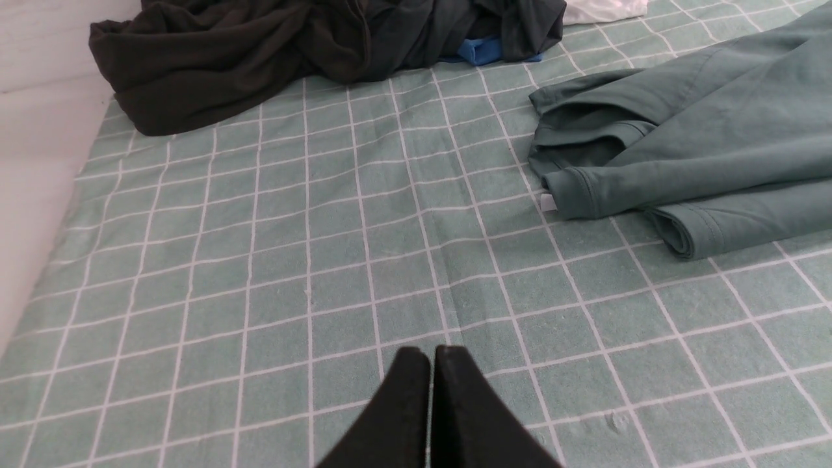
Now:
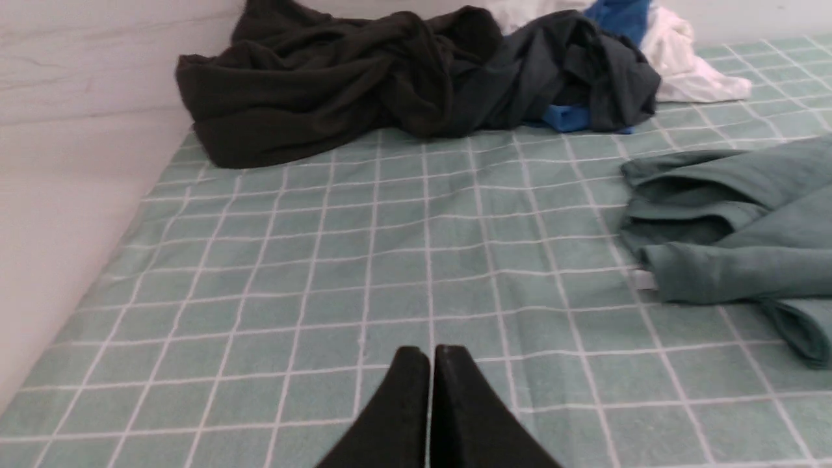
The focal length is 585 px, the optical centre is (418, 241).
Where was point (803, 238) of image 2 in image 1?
[684, 149]
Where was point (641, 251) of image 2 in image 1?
[543, 178]
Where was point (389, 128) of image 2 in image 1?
[311, 76]
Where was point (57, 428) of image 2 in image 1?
[39, 411]
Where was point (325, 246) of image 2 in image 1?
[263, 205]
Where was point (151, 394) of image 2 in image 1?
[121, 367]
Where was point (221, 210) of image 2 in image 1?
[157, 181]
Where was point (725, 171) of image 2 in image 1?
[619, 93]
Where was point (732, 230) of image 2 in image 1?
[624, 147]
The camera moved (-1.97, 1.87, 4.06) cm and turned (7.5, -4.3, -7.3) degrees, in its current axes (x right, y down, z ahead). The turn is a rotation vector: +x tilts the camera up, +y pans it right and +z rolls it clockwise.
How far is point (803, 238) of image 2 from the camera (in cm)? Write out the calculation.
In image 1: (684, 149)
Lens distortion: small
Corrected for the turn = (684, 149) rotated by (-7.5, 4.3, 7.3) degrees = (741, 262)
Disparity in x = 741 - 803 = -62 px
Pixels from centre = 741 - 418 = 323 px
Depth = (focal length * move right - pixels from centre * move ahead) / disparity = (585 * (-1.97) - 323 * 4.06) / (-62) = (-1152.45 - 1311.38) / (-62) = -2463.83 / (-62) = 39.7 cm
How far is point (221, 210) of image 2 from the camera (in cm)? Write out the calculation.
In image 1: (157, 181)
Lens distortion: small
Corrected for the turn = (157, 181) rotated by (-7.5, 4.3, 7.3) degrees = (214, 230)
Disparity in y = 230 - 210 = 20 px
Pixels from centre = 230 - 241 = -11 px
Depth = (focal length * move down - pixels from centre * move ahead) / disparity = (585 * 1.87 - (-11) * 4.06) / 20 = (1093.95 - (-44.66)) / 20 = 1138.61 / 20 = 56.9 cm
